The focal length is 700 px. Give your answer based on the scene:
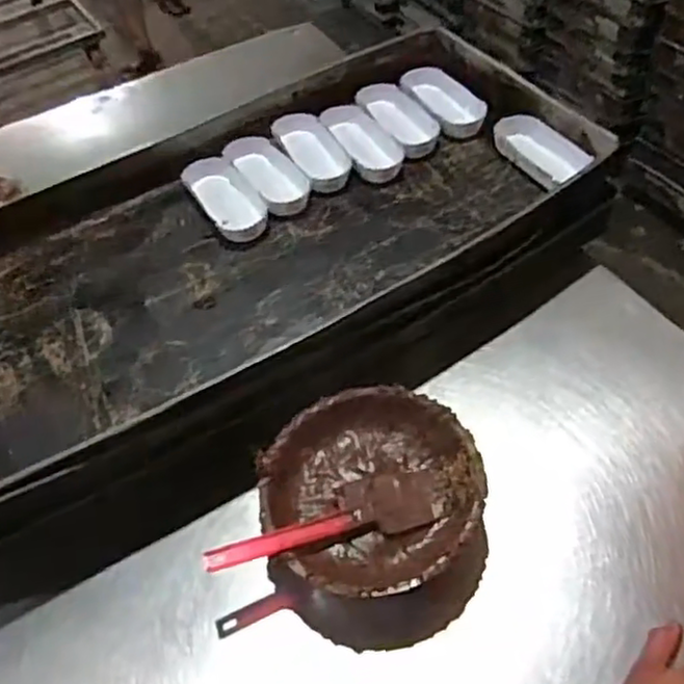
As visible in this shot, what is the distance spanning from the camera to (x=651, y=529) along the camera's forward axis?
66.3cm

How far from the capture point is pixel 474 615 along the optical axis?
0.63 metres

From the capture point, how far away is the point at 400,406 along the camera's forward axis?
0.69m

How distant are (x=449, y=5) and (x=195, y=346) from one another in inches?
89.25

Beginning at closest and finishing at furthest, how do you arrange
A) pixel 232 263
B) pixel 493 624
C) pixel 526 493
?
1. pixel 493 624
2. pixel 526 493
3. pixel 232 263

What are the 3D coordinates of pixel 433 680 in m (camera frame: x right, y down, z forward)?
(0.079, 0.289, 0.601)

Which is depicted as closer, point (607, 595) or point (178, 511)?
point (607, 595)

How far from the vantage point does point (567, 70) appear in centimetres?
223.0

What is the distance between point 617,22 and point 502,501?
5.902 feet

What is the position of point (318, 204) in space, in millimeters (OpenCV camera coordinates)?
(-29, -170, 869)

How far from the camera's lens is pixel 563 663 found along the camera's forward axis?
0.60 meters

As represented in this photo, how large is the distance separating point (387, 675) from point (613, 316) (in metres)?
0.49

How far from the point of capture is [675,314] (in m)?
2.12

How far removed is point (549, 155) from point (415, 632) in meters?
0.57

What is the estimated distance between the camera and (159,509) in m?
0.73

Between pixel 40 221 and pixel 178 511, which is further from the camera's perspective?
pixel 40 221

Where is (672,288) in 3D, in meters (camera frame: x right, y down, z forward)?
(0.986, -0.160, 2.103)

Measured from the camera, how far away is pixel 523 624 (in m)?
0.62

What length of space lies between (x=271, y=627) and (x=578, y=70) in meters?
2.07

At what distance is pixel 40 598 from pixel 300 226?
483 mm

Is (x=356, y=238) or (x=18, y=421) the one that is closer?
(x=18, y=421)

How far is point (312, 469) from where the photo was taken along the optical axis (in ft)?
2.25

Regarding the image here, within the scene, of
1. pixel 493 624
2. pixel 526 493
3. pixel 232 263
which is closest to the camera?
pixel 493 624
